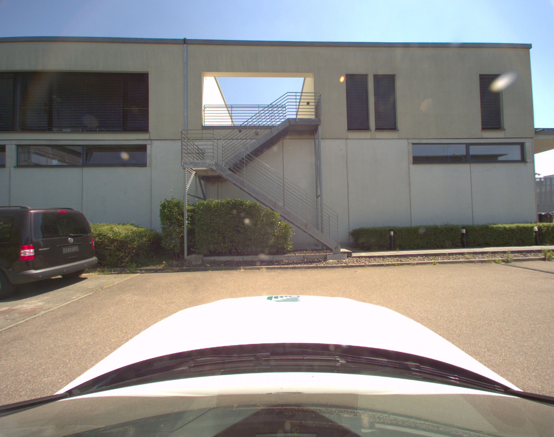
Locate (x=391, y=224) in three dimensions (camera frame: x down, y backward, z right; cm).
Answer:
(32, -939, 503)

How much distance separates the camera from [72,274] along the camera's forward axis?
5.56 meters

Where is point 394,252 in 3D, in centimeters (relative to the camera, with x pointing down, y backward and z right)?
(122, -729, 399)

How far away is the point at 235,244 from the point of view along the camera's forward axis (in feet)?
22.5

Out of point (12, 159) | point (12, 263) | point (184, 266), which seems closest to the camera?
point (12, 263)

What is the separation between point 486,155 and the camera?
1146 cm

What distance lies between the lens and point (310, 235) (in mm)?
7967

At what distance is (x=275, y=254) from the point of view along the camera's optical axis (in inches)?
272

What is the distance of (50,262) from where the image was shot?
4.39 metres

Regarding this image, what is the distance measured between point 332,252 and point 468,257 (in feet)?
14.3

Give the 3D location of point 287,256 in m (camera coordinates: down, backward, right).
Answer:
(1.30, -6.91, 0.21)

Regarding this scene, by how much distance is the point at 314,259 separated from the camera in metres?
6.70

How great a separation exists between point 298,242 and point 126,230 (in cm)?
629

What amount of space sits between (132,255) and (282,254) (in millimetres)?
4851

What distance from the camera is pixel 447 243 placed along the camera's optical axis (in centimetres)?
818

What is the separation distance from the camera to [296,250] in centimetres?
776

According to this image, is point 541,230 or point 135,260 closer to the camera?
point 135,260

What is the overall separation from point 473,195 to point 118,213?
15.9 metres

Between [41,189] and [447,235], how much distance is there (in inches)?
663

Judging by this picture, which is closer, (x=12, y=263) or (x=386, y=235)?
(x=12, y=263)

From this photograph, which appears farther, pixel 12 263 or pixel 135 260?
pixel 135 260

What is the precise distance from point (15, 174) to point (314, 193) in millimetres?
12741

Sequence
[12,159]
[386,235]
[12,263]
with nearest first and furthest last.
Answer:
[12,263] < [386,235] < [12,159]
